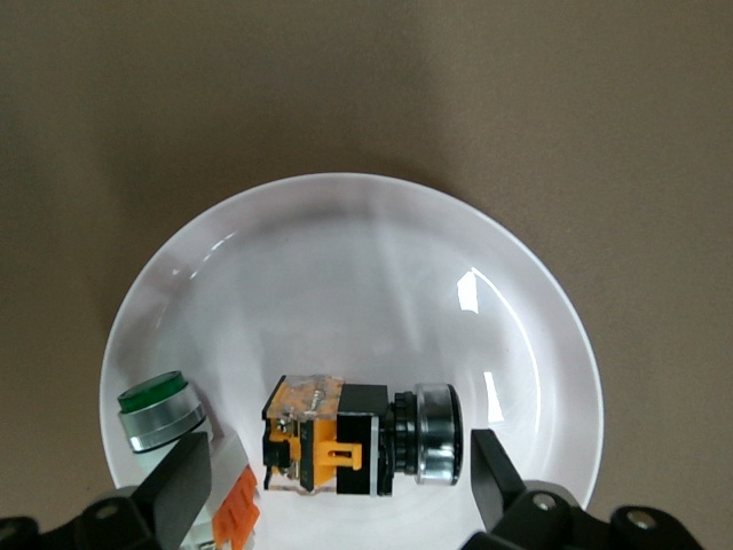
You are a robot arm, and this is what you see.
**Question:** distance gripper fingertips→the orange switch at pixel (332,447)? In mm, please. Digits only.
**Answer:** 21

